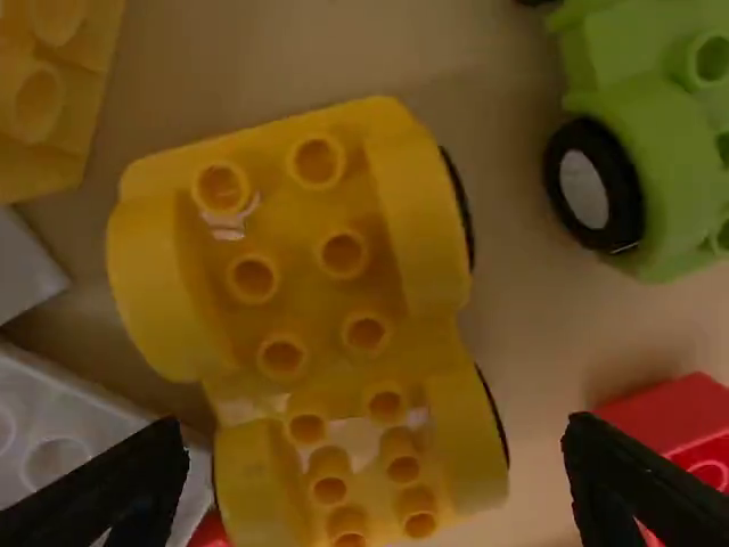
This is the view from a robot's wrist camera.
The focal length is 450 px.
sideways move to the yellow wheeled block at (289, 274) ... Left: 0.015 meters
